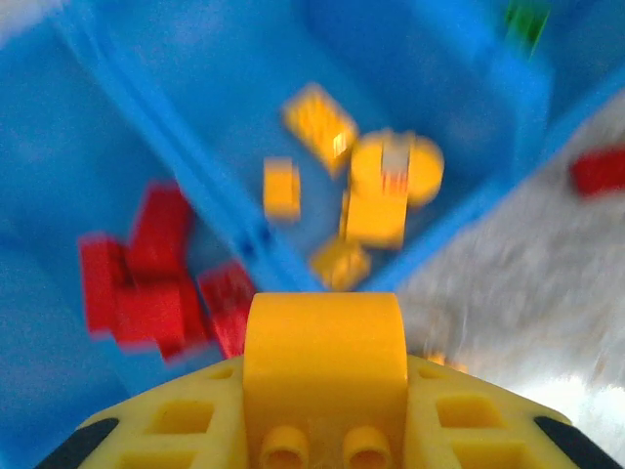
farther from lens, the blue bin at (x=124, y=95) or the yellow brick at (x=280, y=188) ... the yellow brick
the yellow brick at (x=280, y=188) width, estimated ... 26 mm
